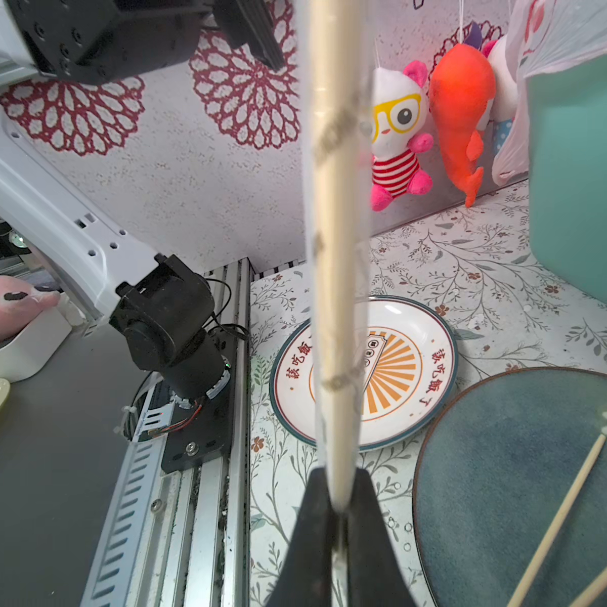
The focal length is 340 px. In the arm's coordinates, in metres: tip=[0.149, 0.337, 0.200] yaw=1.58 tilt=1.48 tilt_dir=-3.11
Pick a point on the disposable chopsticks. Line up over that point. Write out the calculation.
Disposable chopsticks: at (334, 294)
Going straight down, the gripper lands: below the picture
Gap right in the picture ≈ 0.015 m
Gap up in the picture ≈ -0.003 m
Picture right, in the arm's axes = (cos(yaw), sin(yaw)) = (cos(1.58), sin(1.58)) = (-0.009, 1.000)
Picture up, in the arm's axes = (-sin(yaw), cos(yaw)) = (-1.000, -0.009)
Move = gap right * picture right + gap up * picture up = 0.015 * (-0.009, 1.000) + (-0.003) * (-1.000, -0.009) = (0.003, 0.015) m
Target = tip + move = (0.149, 0.337) + (0.003, 0.015) = (0.152, 0.352) m
Distance to move = sqrt(0.003^2 + 0.015^2) = 0.015 m
Lined up already (within 0.02 m)? 0.015 < 0.02, so yes
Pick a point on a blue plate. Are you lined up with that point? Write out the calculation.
Blue plate: at (542, 446)
Going straight down, the gripper lands: below the picture
Gap right in the picture ≈ 0.113 m
Gap up in the picture ≈ 0.112 m
Picture right, in the arm's axes = (cos(yaw), sin(yaw)) = (cos(1.58), sin(1.58)) = (-0.009, 1.000)
Picture up, in the arm's axes = (-sin(yaw), cos(yaw)) = (-1.000, -0.009)
Move = gap right * picture right + gap up * picture up = 0.113 * (-0.009, 1.000) + 0.112 * (-1.000, -0.009) = (-0.113, 0.112) m
Target = tip + move = (0.149, 0.337) + (-0.113, 0.112) = (0.036, 0.449) m
Distance to move = sqrt((-0.113)^2 + 0.112^2) = 0.159 m
Lined up (within 0.02 m)? 0.159 >= 0.02, so no
